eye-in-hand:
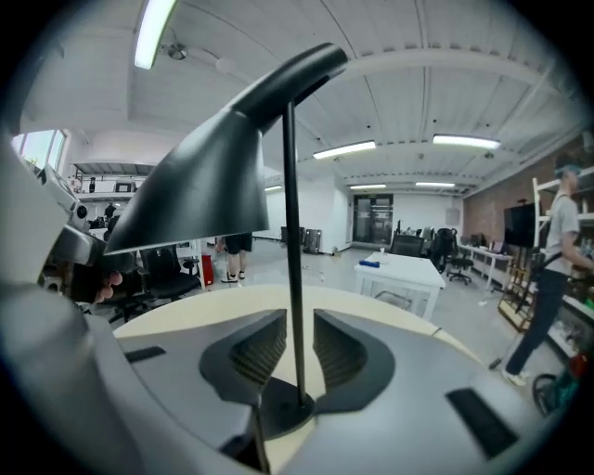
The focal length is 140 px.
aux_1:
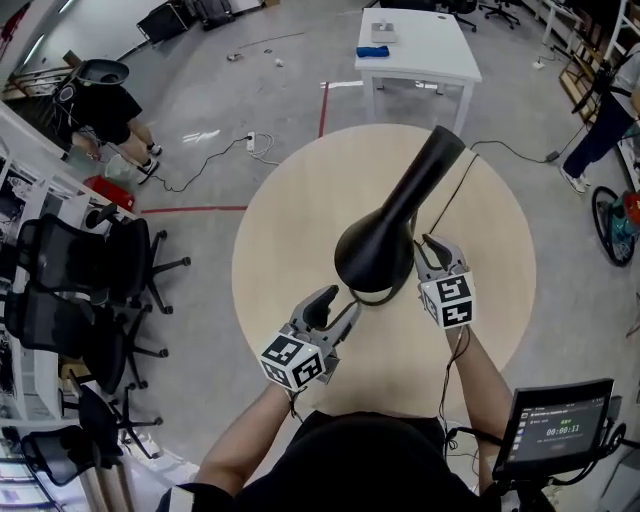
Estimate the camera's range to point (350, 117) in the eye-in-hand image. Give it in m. 1.74 meters
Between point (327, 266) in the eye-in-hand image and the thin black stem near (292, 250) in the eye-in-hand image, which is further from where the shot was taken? Point (327, 266) in the eye-in-hand image
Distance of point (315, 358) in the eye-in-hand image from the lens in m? 0.26 meters
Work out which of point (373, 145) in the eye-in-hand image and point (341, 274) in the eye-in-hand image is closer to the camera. Point (373, 145) in the eye-in-hand image
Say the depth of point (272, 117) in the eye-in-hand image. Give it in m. 0.10 meters
